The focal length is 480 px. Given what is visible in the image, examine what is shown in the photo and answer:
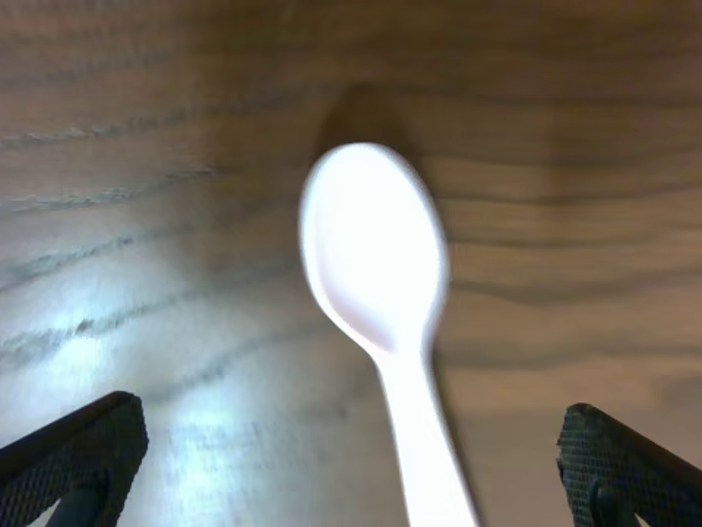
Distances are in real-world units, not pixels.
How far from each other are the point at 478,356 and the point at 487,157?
0.190 feet

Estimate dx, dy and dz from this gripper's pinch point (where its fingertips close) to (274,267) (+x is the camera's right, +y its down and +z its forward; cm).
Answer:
(-1.9, -3.4, 2.7)

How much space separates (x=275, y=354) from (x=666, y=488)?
92 mm

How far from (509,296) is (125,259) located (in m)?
0.102

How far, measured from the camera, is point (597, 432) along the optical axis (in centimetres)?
8.2

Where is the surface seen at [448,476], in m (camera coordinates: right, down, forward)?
(0.032, 0.069, 0.154)

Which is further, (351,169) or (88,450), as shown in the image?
(351,169)

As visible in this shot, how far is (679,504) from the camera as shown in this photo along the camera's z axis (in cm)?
6.2

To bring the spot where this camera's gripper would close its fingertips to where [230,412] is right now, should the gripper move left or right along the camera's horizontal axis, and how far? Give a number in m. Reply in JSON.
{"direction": "left", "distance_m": 0.034}

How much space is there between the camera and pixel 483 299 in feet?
0.438

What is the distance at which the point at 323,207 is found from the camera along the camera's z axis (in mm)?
117

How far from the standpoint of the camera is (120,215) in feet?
0.367

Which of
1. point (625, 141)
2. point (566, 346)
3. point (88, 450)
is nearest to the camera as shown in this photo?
point (88, 450)

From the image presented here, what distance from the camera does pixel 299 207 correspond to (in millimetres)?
117

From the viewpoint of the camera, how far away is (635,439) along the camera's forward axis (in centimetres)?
7.6

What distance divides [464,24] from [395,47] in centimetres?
1.7

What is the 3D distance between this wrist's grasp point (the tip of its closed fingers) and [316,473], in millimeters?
61

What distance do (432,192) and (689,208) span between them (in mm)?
75

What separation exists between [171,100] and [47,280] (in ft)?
0.178

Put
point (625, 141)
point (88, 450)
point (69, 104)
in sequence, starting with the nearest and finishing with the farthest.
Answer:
point (88, 450) < point (69, 104) < point (625, 141)

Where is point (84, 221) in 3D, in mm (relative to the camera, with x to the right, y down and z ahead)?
(-63, -10, 111)

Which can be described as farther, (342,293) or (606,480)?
(342,293)

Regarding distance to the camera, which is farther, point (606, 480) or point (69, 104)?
point (69, 104)

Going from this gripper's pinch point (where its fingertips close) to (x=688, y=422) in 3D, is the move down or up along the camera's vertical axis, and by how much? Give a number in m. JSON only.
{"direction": "down", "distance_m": 0.020}

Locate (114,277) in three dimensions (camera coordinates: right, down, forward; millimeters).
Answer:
(-59, 3, 117)

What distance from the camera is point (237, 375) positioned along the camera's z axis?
0.131 metres

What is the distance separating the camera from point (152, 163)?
109 millimetres
